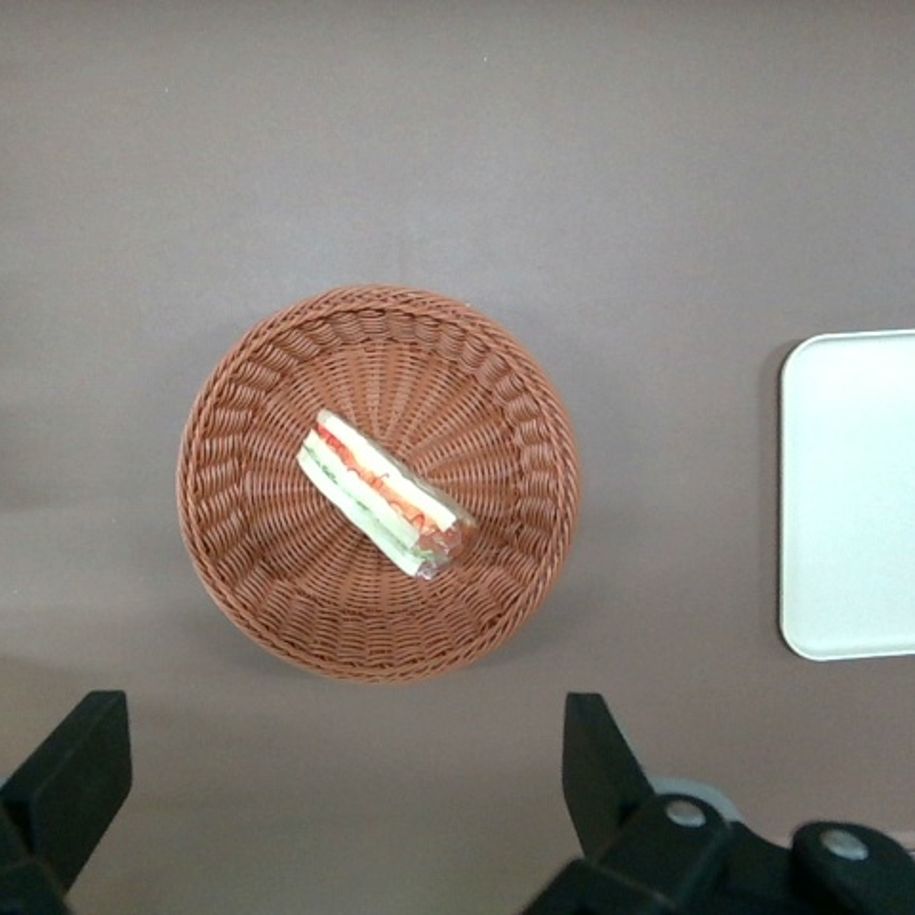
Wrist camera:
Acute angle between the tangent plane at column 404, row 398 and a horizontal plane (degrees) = 1
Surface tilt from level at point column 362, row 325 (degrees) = 60
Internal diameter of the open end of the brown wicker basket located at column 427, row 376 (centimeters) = 27.7
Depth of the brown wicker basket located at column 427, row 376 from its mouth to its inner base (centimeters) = 4.7
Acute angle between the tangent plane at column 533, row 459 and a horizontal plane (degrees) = 59
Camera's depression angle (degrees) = 83
